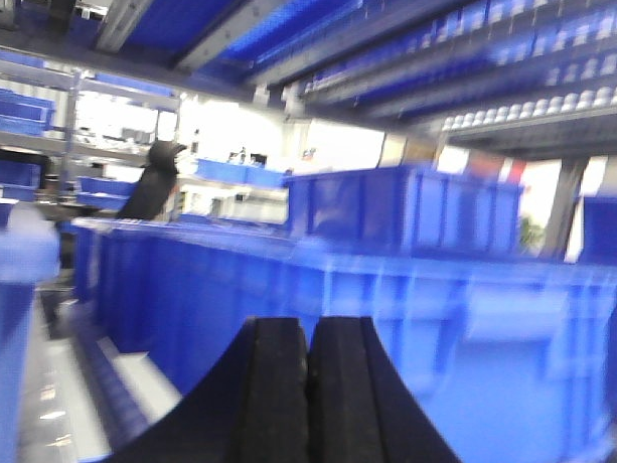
farther of pixel column 552, row 139 and pixel column 406, row 393 ... Pixel column 552, row 139
pixel column 16, row 324 or pixel column 301, row 34 in front ... Pixel column 16, row 324
closer one (pixel column 382, row 69, pixel column 279, row 90) ... Pixel column 382, row 69
est. distance pixel column 16, row 324 to pixel column 406, row 393 ... 21.3 centimeters
Euclidean pixel column 115, row 238–pixel column 552, row 139 ... 101.8 centimeters
pixel column 115, row 238 depth from viewpoint ... 66.2 centimeters
